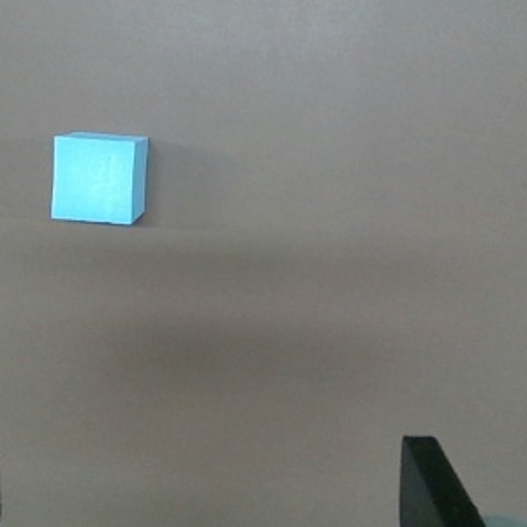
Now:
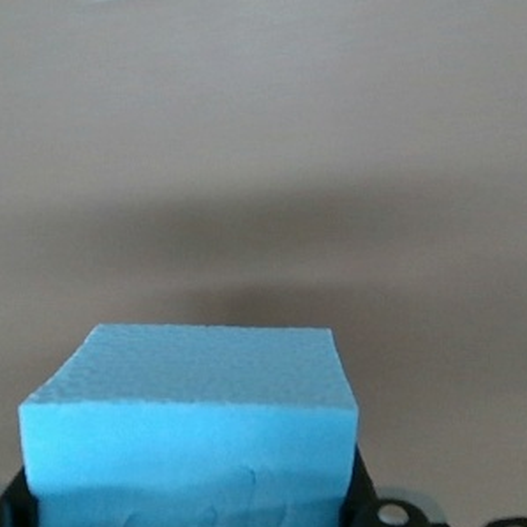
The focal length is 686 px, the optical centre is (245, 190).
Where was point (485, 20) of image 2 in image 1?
[429, 9]
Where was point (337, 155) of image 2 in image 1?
[345, 64]
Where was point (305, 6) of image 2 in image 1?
out of view
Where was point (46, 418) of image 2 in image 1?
moved
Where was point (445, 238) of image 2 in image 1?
[392, 116]
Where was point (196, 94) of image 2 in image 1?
[281, 20]
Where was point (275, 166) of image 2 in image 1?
[314, 64]
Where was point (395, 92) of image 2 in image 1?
[380, 37]
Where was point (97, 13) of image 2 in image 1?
out of view
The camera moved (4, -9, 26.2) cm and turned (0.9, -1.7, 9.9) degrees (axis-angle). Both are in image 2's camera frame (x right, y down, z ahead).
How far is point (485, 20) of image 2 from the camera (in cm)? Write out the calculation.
Match in image 1: (429, 9)
Lens distortion: small
With the camera's turn undone = (429, 9) rotated by (-0.9, 1.7, -9.9) degrees = (417, -12)
Disparity in x = 417 - 485 = -68 px
Pixels from centre = 417 - 245 = 172 px
Depth = (focal length × move right - pixels from centre × move ahead) / disparity = (686 × 4 - 172 × 26.2) / (-68) = (2744 - 4506.4) / (-68) = -1762.4 / (-68) = 25.9 cm
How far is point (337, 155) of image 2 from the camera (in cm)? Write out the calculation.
Match in image 1: (345, 64)
Lens distortion: small
With the camera's turn undone = (345, 64) rotated by (-0.9, 1.7, -9.9) degrees = (343, 57)
Disparity in y = 57 - 155 = -98 px
Pixels from centre = 57 - 190 = -133 px
Depth = (focal length × move down - pixels from centre × move ahead) / disparity = (686 × (-9) - (-133) × 26.2) / (-98) = (-6174 - (-3484.6)) / (-98) = -2689.4 / (-98) = 27.4 cm
